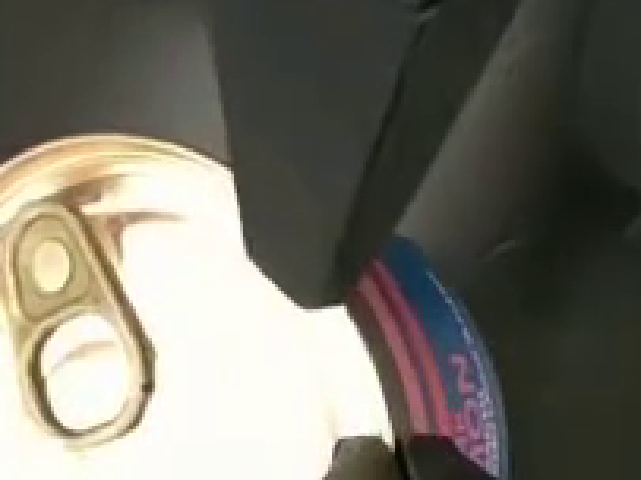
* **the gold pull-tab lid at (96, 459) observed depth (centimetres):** 11.0
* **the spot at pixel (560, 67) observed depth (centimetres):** 21.1
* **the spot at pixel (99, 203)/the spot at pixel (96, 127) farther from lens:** spot at pixel (96, 127)
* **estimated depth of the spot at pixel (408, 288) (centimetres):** 11.9
